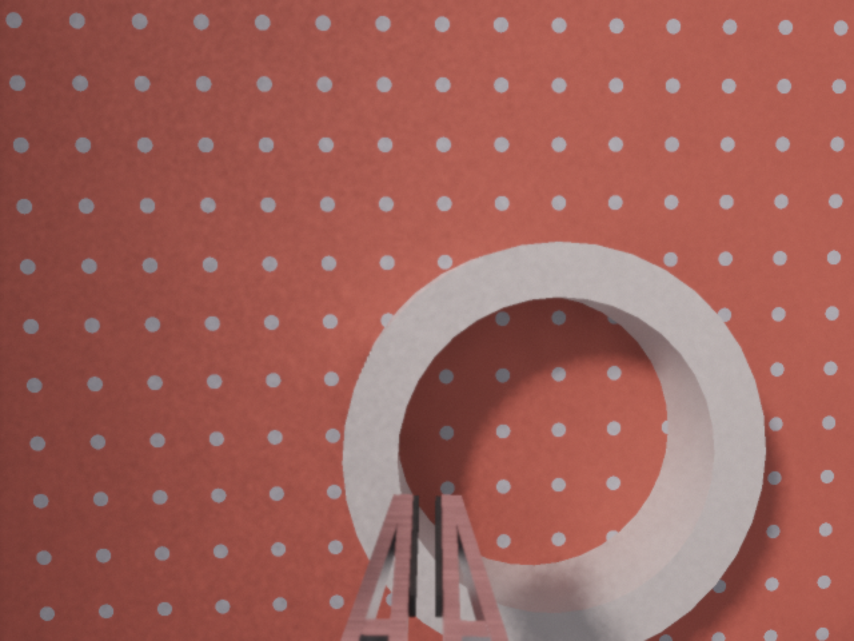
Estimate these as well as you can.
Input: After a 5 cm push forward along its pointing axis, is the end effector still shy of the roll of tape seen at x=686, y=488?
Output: Nope.
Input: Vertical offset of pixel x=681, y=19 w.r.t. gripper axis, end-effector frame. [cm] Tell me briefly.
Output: 8.2 cm up in the tool frame.
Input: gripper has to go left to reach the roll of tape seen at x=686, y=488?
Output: Nope.
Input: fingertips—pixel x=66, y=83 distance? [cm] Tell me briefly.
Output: Around 13.9 cm, I'd say.
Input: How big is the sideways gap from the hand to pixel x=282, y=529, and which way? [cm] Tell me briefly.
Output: 4.0 cm to the left, roughly.
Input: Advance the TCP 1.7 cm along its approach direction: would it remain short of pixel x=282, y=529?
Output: Yep.
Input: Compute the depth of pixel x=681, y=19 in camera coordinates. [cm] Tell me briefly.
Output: It's about 15.7 cm away.
